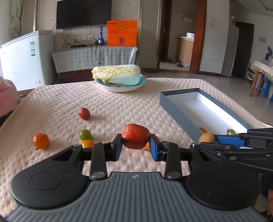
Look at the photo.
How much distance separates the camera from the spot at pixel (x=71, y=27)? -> 155.5 cm
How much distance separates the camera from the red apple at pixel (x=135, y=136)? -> 14.1 cm
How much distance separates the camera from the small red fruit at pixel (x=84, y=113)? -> 30.8 cm
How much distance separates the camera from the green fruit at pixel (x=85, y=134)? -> 24.6 cm
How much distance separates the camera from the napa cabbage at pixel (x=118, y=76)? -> 47.1 cm
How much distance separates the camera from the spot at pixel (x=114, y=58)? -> 167.8 cm
